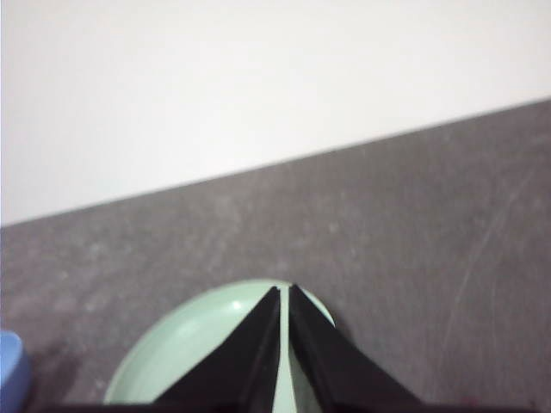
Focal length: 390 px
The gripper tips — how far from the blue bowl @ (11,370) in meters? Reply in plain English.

Estimated at 0.343 m.

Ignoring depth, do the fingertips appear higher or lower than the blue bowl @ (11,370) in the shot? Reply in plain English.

In the shot, the fingertips appear higher than the blue bowl @ (11,370).

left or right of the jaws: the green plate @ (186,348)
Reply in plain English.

Hmm, left.

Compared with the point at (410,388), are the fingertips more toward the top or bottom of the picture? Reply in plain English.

The fingertips are nearer the top of the picture than the point at (410,388).

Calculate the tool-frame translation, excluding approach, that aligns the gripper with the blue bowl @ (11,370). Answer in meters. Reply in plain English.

It's 0.239 m left and 0.186 m down in the gripper's frame.

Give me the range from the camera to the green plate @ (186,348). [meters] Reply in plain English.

Around 0.379 m.

